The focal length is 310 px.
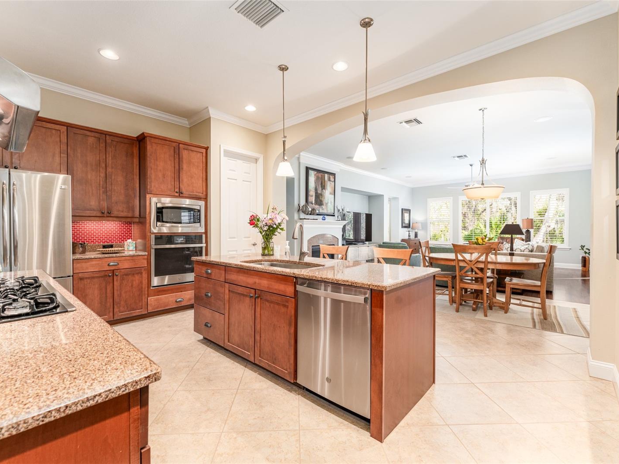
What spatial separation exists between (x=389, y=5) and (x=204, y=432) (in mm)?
3160

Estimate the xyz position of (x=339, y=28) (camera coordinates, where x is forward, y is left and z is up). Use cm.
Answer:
(258, -26, 172)

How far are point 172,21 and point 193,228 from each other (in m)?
2.47

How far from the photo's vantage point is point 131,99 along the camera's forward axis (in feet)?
13.1

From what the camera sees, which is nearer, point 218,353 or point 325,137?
point 218,353

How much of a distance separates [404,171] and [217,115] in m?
5.83

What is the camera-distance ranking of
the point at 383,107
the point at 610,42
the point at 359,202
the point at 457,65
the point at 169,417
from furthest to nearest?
the point at 359,202 > the point at 383,107 > the point at 457,65 > the point at 610,42 > the point at 169,417

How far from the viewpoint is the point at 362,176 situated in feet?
28.8

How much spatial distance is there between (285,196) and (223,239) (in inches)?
52.2

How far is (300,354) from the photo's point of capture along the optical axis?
6.91 feet

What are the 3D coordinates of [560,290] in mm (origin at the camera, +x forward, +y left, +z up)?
(5619, -4640, -1082)

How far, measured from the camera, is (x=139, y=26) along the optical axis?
258 centimetres

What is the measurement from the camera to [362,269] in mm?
2223

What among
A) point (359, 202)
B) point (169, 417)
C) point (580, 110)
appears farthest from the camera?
point (359, 202)

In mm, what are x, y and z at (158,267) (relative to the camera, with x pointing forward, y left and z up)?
(3957, 1953, -465)

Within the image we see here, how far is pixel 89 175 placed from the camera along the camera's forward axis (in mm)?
3674

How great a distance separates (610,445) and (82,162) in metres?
5.13

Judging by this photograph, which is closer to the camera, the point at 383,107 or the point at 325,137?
the point at 383,107

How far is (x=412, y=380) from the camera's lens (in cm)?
198

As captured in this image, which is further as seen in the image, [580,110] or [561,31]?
[580,110]

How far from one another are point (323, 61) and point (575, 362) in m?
3.59

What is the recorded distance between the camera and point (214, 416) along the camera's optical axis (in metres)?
1.91

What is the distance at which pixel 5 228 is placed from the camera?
9.62 feet
